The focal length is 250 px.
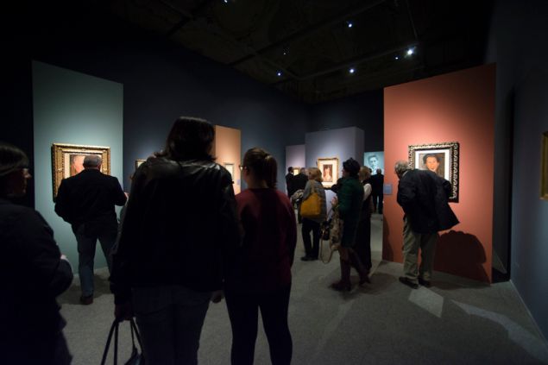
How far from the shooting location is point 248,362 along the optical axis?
1.66 metres

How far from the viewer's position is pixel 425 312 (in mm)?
3230

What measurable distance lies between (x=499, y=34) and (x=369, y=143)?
658 centimetres

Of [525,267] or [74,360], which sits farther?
[525,267]

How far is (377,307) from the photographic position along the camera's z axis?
11.0 feet

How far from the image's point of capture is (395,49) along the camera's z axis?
7.82 m

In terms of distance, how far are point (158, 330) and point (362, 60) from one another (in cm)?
964

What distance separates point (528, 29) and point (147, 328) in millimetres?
5371

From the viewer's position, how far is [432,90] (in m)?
4.66

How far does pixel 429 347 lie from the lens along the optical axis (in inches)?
102

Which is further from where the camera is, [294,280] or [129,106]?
[129,106]

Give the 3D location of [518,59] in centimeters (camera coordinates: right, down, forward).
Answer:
(376, -188, 386)

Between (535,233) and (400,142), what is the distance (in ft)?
8.18

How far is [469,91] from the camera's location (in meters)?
4.31

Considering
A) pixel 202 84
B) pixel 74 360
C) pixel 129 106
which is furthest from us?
pixel 202 84

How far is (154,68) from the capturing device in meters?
6.92

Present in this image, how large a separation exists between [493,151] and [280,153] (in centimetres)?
831

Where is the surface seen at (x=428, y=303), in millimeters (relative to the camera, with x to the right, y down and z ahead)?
(2139, 1673, 3473)

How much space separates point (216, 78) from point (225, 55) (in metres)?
0.80

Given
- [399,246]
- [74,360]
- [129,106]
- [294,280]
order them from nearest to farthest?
[74,360]
[294,280]
[399,246]
[129,106]

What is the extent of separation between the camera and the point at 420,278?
13.4 feet

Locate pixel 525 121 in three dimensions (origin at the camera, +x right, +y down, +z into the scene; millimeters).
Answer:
(3571, -868, 3553)

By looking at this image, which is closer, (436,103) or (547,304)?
(547,304)
